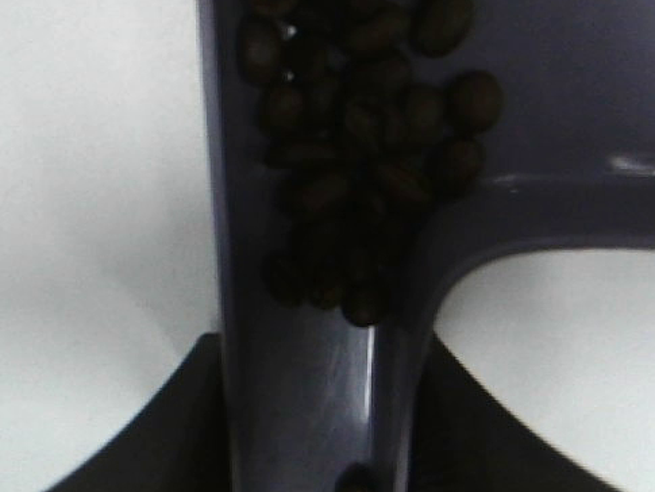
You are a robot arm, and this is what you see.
Operator: Need the closer of pixel (41, 252) and pixel (215, 466) to the camera.
Robot: pixel (215, 466)
Operator: please estimate depth for pixel (120, 3)
(Unit: meters) Digits only.
Robot: 0.105
Operator: how about the coffee beans seen at (361, 112), is it farther than 0.06 m from the camera
Answer yes or no.
Robot: Yes
Operator: If you measured straight from the coffee beans seen at (361, 112) to pixel (439, 368) with a ruler, what would you get, in meters? Digits only.
Robot: 0.042
